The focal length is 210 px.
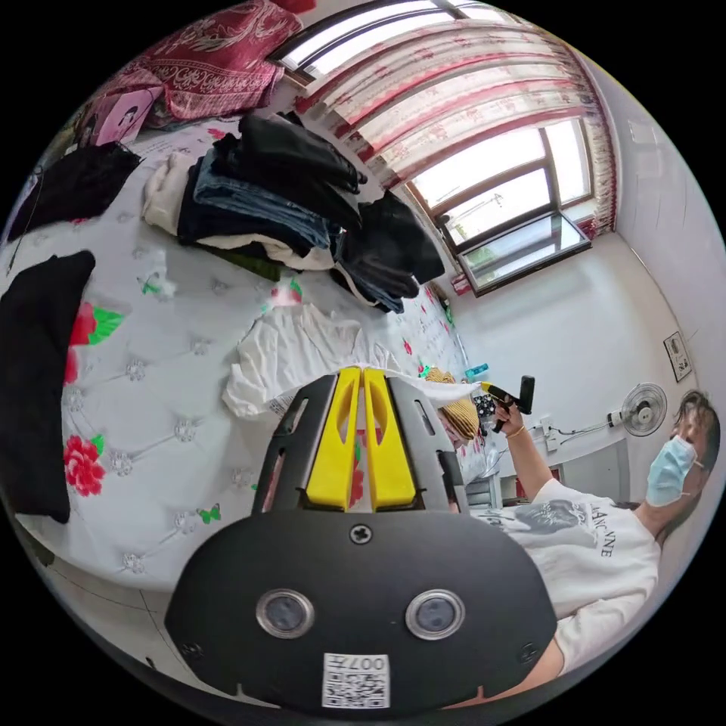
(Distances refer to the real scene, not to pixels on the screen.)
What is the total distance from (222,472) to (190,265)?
0.371m

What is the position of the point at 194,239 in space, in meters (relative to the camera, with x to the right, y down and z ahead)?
(-0.319, -0.243, 0.274)

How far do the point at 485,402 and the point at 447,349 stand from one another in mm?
642

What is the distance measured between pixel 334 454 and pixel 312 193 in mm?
441

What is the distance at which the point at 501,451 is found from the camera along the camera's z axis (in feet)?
5.168

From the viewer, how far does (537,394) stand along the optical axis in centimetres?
149.3

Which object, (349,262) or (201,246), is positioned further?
(349,262)

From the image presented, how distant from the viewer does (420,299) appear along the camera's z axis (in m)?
1.482

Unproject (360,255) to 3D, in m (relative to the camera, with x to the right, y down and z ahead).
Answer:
(-0.016, -0.357, 0.610)

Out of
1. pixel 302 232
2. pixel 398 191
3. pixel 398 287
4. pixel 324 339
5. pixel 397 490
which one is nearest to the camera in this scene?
pixel 397 490

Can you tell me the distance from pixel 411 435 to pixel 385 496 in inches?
1.09

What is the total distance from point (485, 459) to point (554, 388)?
0.868 meters

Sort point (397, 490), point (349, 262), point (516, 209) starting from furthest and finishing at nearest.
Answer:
1. point (516, 209)
2. point (349, 262)
3. point (397, 490)

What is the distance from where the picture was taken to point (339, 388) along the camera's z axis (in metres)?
0.106

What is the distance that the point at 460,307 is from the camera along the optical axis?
84.85 inches

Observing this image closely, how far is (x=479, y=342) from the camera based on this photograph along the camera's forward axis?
1963 millimetres

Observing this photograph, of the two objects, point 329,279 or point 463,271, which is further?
point 463,271

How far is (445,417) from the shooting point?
817mm

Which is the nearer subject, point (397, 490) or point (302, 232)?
point (397, 490)

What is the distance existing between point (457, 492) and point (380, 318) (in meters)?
0.809

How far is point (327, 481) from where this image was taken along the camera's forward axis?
0.213 feet

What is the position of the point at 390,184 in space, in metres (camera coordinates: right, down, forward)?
(0.176, -1.302, 1.163)

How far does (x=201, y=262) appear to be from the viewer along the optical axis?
1.025 feet
